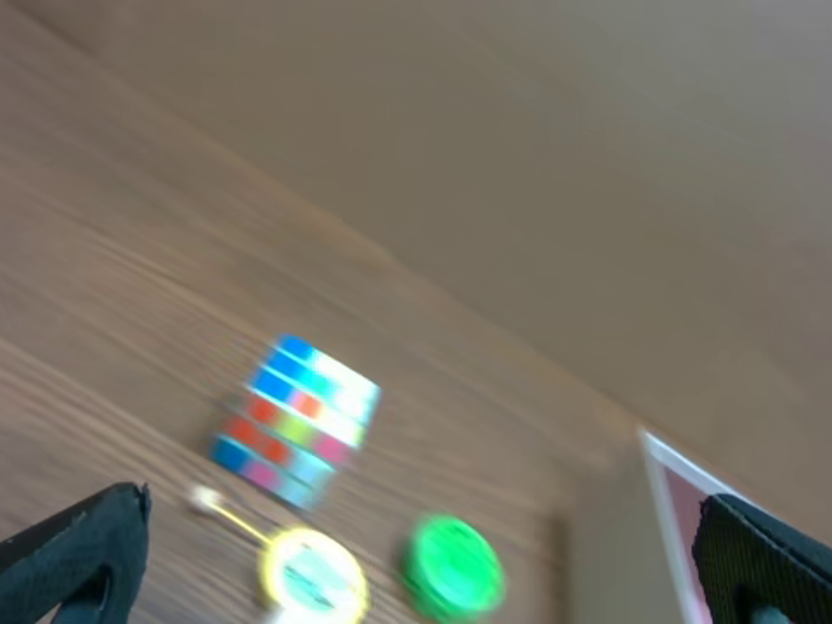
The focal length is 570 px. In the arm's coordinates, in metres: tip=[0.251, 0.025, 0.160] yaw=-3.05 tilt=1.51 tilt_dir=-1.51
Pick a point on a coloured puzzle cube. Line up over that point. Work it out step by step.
Coloured puzzle cube: pixel (297, 425)
Going straight down, the gripper lands: below the image
Gap right in the image ~ 0.004 m
Gap up in the image ~ 0.143 m
Image right, in the arm's axes = (cos(yaw), sin(yaw)) = (cos(-3.05), sin(-3.05)) = (-0.996, -0.091)
Image up, in the arm's axes = (-sin(yaw), cos(yaw)) = (0.091, -0.996)
Move = gap right * image right + gap up * image up = 0.004 * (-0.996, -0.091) + 0.143 * (0.091, -0.996) = (0.009, -0.143) m
New position = tip + move = (0.251, 0.025) + (0.009, -0.143) = (0.260, -0.118) m
Distance to move = sqrt(0.009**2 + (-0.143)**2) = 0.143 m
Already lined up (within 0.02 m)? 0.143 >= 0.02, so no
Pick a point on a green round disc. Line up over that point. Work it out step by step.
Green round disc: pixel (451, 571)
Going straight down, the gripper lands: below the image
Gap right in the image ~ 0.113 m
Gap up in the image ~ 0.123 m
Image right, in the arm's axes = (cos(yaw), sin(yaw)) = (cos(-3.05), sin(-3.05)) = (-0.996, -0.091)
Image up, in the arm's axes = (-sin(yaw), cos(yaw)) = (0.091, -0.996)
Move = gap right * image right + gap up * image up = 0.113 * (-0.996, -0.091) + 0.123 * (0.091, -0.996) = (-0.101, -0.133) m
New position = tip + move = (0.251, 0.025) + (-0.101, -0.133) = (0.150, -0.108) m
Distance to move = sqrt((-0.101)**2 + (-0.133)**2) = 0.167 m
Already lined up (within 0.02 m)? 0.167 >= 0.02, so no
